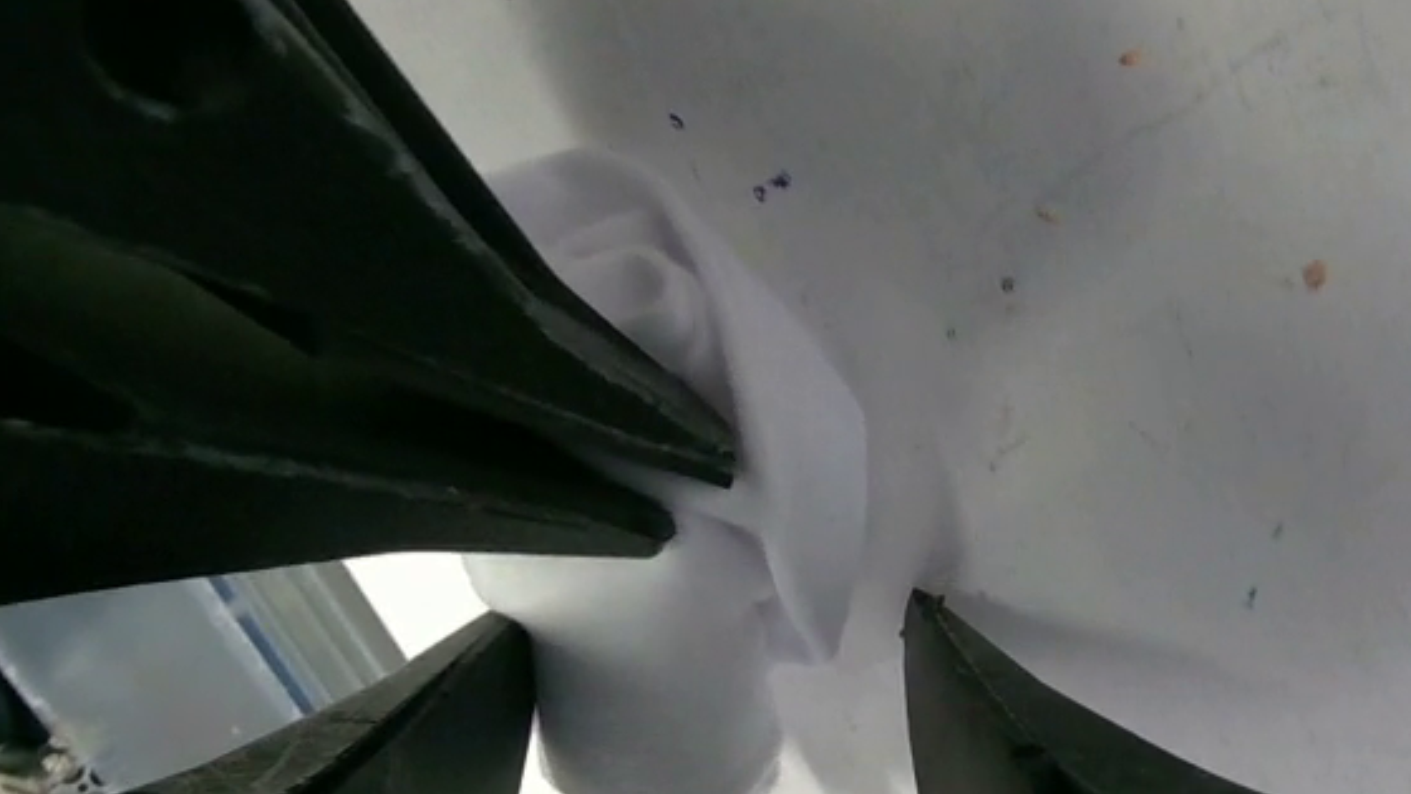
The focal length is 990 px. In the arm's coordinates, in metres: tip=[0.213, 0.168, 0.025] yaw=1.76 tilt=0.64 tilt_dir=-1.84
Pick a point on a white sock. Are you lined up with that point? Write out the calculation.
White sock: at (663, 717)
Where the gripper would land if lowered straight down: (718, 619)
Gap right in the picture ≈ 0.001 m
Gap up in the picture ≈ -0.007 m
Picture right, in the arm's axes = (cos(yaw), sin(yaw)) = (cos(1.76), sin(1.76)) = (-0.188, 0.982)
Picture up, in the arm's axes = (-sin(yaw), cos(yaw)) = (-0.982, -0.188)
Move = gap right × picture right + gap up × picture up = 0.001 × (-0.188, 0.982) + (-0.007) × (-0.982, -0.188) = (0.007, 0.002) m
Target = tip + move = (0.213, 0.168) + (0.007, 0.002) = (0.220, 0.170) m
Distance to move = √(0.007² + 0.002²) = 0.007 m
Lined up (within 0.02 m)? 0.007 < 0.02, so yes
